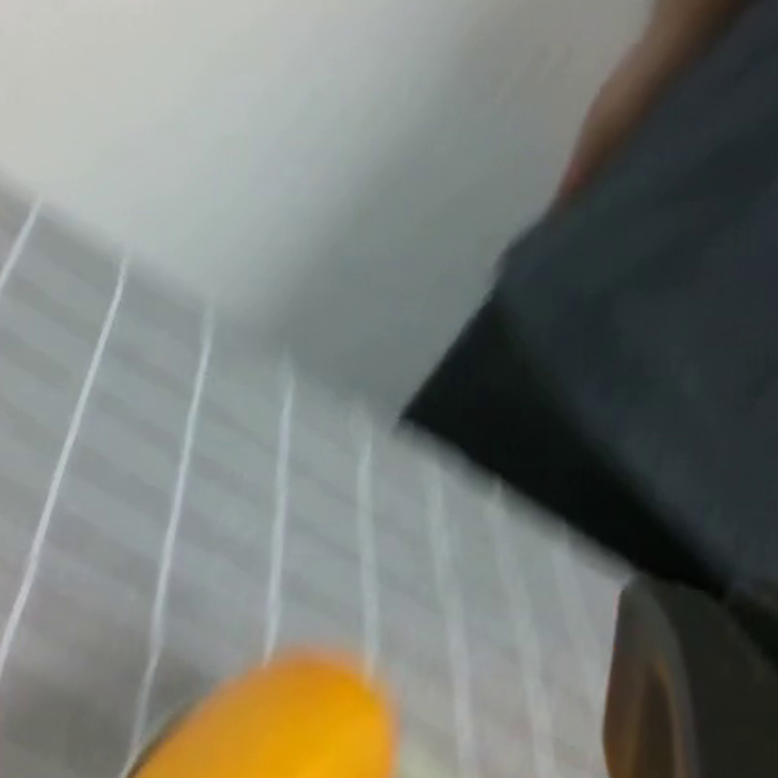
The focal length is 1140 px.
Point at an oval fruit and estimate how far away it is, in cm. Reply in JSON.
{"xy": [262, 775], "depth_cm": 29.5}
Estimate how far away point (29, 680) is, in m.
0.36
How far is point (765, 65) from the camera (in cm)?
57.3
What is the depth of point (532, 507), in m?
0.70
